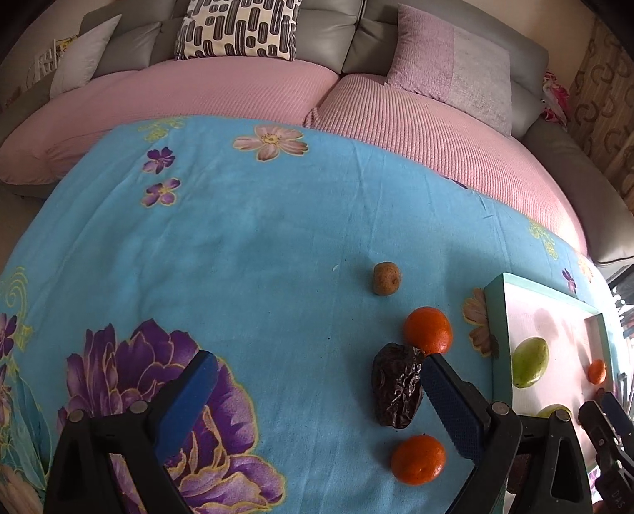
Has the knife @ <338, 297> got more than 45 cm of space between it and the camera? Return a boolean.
I can't find the knife in this picture.
At which pixel can you see a dark wrinkled date, and how far away, in centimeters?
<397, 390>, 13.4 cm
How far away from the viewer does the small brown fruit @ <387, 278> sit, in centimeters?
18.7 cm
Need depth of point <374, 449> from the camera. Report lengths in centimeters.
12.8 cm
